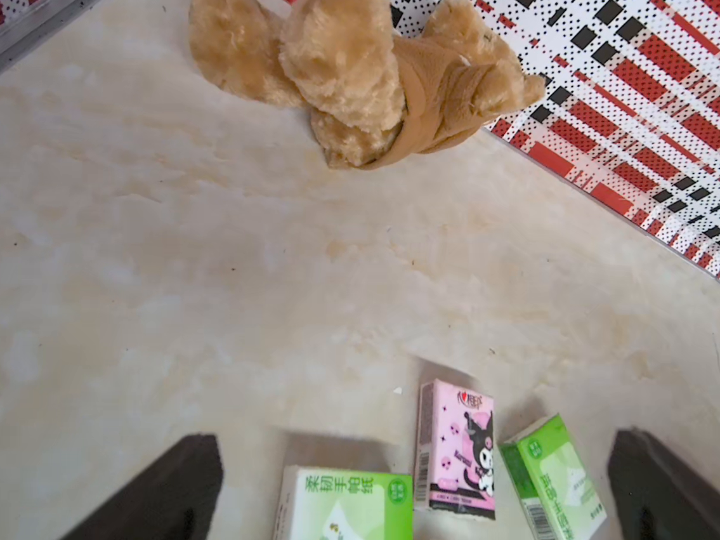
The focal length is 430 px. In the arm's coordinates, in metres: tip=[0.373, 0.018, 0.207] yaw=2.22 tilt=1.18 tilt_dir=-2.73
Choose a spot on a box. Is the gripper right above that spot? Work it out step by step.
Box: at (341, 533)
Going straight down, the gripper lands at: (234, 513)
Gap right in the image ≈ 0.053 m
Gap up in the image ≈ -0.008 m
Image right, in the arm's axes = (cos(yaw), sin(yaw)) = (cos(2.22), sin(2.22)) = (-0.605, 0.797)
Image up, in the arm's axes = (-sin(yaw), cos(yaw)) = (-0.797, -0.605)
Move = gap right × image right + gap up × image up = 0.053 × (-0.605, 0.797) + (-0.008) × (-0.797, -0.605) = (-0.026, 0.047) m
Target = tip + move = (0.373, 0.018) + (-0.026, 0.047) = (0.347, 0.065) m
Length of the move = √((-0.026)² + 0.047²) = 0.054 m
Lined up (within 0.02 m)? 0.054 ≥ 0.02, so no
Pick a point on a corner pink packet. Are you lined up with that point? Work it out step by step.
Corner pink packet: at (455, 443)
Going straight down, the gripper lands at: (234, 513)
Gap right in the image ≈ 0.127 m
Gap up in the image ≈ 0.038 m
Image right, in the arm's axes = (cos(yaw), sin(yaw)) = (cos(2.22), sin(2.22)) = (-0.605, 0.797)
Image up, in the arm's axes = (-sin(yaw), cos(yaw)) = (-0.797, -0.605)
Move = gap right × image right + gap up × image up = 0.127 × (-0.605, 0.797) + 0.038 × (-0.797, -0.605) = (-0.107, 0.078) m
Target = tip + move = (0.373, 0.018) + (-0.107, 0.078) = (0.266, 0.096) m
Length of the move = √((-0.107)² + 0.078²) = 0.132 m
Lined up (within 0.02 m)? 0.132 ≥ 0.02, so no
